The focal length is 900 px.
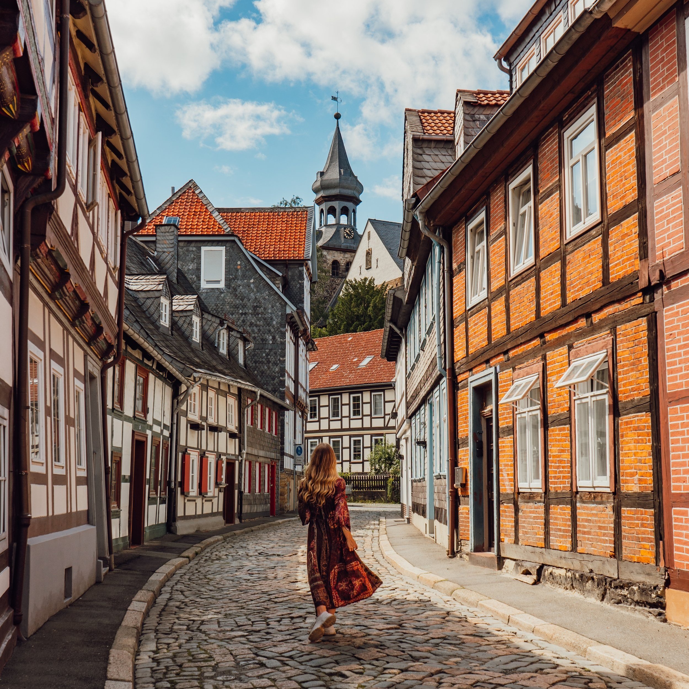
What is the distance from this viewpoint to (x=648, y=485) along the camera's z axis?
834cm

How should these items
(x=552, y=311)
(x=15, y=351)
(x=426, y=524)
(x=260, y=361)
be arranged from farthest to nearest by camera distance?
(x=260, y=361) → (x=426, y=524) → (x=552, y=311) → (x=15, y=351)

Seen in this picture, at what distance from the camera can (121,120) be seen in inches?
440

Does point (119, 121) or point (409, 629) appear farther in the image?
point (119, 121)

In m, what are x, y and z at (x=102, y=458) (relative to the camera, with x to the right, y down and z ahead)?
(-3.39, 1.60, 12.66)

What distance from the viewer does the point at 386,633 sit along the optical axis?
26.5 ft

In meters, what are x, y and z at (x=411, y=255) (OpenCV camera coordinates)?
(1.46, -1.92, 19.58)

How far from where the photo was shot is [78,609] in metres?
9.20

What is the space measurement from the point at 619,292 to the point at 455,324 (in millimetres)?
6637

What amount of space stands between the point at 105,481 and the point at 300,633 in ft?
18.2

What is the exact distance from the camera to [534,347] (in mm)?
11438

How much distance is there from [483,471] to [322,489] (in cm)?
669

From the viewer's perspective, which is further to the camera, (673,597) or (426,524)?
(426,524)

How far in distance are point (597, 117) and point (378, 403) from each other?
1861 inches

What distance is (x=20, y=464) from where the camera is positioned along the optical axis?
709 centimetres

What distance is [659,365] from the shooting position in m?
8.14

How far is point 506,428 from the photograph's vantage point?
12.6 metres

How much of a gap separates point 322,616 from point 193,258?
30.3 metres

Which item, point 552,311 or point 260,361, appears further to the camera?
point 260,361

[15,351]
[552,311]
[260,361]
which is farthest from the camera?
[260,361]

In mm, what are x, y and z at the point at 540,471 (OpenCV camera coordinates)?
(2414, 1566, 11094)

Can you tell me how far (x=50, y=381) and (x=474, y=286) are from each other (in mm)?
7507

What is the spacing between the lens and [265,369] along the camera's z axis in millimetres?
36031
